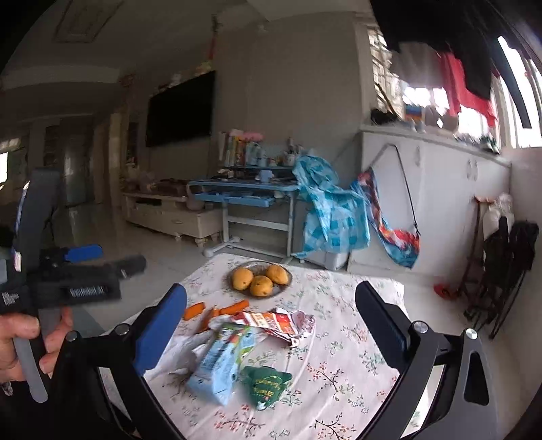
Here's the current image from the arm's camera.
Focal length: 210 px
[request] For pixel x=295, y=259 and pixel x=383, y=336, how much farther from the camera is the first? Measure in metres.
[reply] 1.475 m
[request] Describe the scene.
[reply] A black gripper is held over a table in a bright room, with colorful packets, some orange items and a bowl of round fruit or vegetables on the cloth. Behind it are a blue desk with books, white cabinets with bags hanging nearby, and a dark wall-mounted screen. Clothes hang near the windows on the right.
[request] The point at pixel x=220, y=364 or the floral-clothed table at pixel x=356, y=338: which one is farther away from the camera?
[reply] The floral-clothed table
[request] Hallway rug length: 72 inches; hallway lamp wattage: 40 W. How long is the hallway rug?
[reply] 72 inches
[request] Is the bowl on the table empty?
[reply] No, it holds some round, yellowish-brown items.
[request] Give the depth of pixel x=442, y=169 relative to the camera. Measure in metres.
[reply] 0.912 m
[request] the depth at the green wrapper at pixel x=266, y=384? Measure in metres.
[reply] 0.201 m
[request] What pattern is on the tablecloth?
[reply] It has a floral pattern on a white background.
